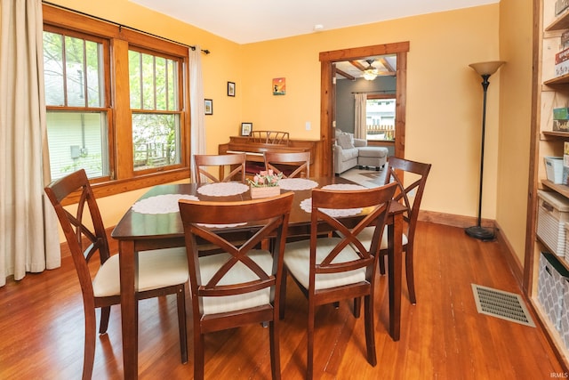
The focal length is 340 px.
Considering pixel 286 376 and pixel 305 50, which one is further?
pixel 305 50

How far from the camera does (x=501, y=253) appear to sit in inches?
123

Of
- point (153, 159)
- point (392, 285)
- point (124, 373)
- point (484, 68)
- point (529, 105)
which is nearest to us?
point (124, 373)

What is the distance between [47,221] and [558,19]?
143 inches

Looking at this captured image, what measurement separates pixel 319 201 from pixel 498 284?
1944mm

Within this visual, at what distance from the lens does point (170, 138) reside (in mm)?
4297

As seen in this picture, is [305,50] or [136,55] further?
[305,50]

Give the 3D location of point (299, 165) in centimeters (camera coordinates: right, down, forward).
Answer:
(19, -33, 449)

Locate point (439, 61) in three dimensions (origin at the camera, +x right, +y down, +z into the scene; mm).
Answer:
(1767, -1458, 3904)

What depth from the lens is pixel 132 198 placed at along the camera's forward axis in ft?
12.3

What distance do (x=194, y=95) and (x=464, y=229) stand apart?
354 centimetres

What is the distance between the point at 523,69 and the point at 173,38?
357 centimetres

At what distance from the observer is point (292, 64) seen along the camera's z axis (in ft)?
15.9

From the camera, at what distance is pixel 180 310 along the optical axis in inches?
66.8

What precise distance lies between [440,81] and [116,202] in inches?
150

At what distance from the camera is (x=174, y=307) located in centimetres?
221

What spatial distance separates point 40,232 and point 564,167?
3.56 meters

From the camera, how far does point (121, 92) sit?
11.5ft

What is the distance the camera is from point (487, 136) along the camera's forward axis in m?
3.73

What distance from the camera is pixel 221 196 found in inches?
83.7

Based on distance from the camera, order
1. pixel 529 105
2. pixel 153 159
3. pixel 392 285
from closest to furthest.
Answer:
1. pixel 392 285
2. pixel 529 105
3. pixel 153 159

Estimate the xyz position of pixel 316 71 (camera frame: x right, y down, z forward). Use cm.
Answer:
(43, -161, 467)

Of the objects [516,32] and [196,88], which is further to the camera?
[196,88]
